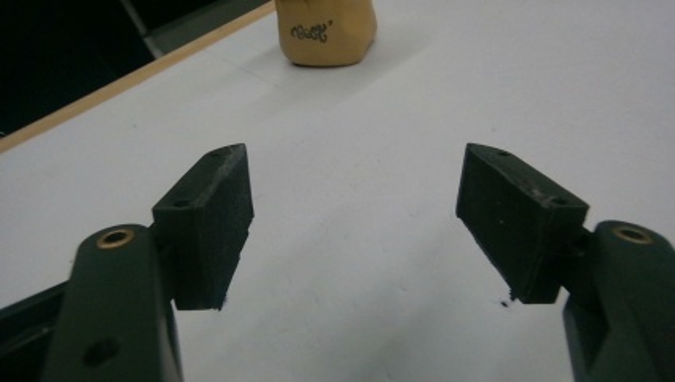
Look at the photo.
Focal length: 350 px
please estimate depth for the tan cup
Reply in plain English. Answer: Roughly 27.2 centimeters from the viewpoint.
